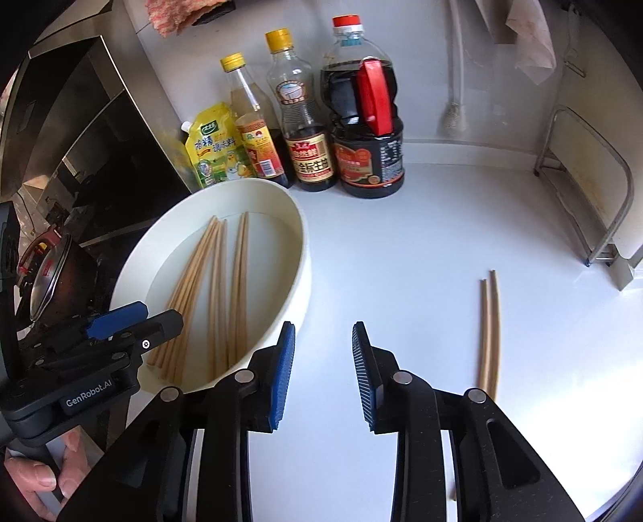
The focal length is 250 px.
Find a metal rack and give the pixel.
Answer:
(587, 189)

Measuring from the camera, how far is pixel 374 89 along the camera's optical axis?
206mm

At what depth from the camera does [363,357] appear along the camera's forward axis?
0.09 m

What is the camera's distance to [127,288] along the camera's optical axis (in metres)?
0.27

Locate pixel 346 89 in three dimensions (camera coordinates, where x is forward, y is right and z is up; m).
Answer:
(0.225, 0.027, 0.211)

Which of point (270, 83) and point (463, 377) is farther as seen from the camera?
point (270, 83)

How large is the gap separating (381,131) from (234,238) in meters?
0.23

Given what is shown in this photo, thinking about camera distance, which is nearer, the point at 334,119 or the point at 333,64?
the point at 333,64

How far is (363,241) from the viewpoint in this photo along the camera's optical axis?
30.4 cm

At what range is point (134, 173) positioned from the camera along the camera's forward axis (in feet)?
1.14

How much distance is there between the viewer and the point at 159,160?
0.33m

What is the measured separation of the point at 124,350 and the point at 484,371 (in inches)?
10.93

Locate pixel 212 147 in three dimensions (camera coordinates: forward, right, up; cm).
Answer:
(37.4, -19.9, 22.8)

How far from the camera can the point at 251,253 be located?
0.980 ft

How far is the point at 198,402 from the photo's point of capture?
0.07 metres

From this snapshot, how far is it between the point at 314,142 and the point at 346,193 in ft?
0.30

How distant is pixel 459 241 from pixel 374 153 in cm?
15.2

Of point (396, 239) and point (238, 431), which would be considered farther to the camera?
point (396, 239)
